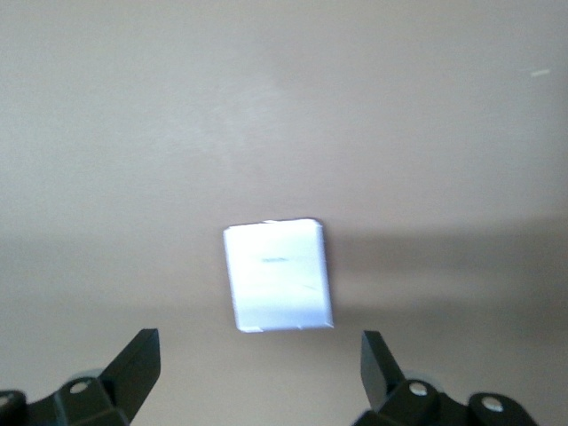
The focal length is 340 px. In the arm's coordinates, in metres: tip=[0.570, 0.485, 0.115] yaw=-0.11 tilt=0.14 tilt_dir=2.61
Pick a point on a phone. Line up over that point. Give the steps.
Phone: pixel (278, 274)
Going straight down, the gripper lands at: (289, 281)
Offset right in the picture ~ -0.009 m
Offset up in the picture ~ 0.005 m
Picture right, in the arm's axes = (cos(yaw), sin(yaw)) = (cos(-0.11), sin(-0.11)) = (0.994, -0.110)
Picture up, in the arm's axes = (-sin(yaw), cos(yaw)) = (0.110, 0.994)
Move = offset right * picture right + offset up * picture up = -0.009 * (0.994, -0.110) + 0.005 * (0.110, 0.994) = (-0.008, 0.006) m
Target = tip + move = (0.570, 0.485) + (-0.008, 0.006) = (0.562, 0.491) m
Length of the move = sqrt((-0.008)**2 + 0.006**2) = 0.010 m
Lined up before the move (within 0.02 m)? 0.010 < 0.02, so yes
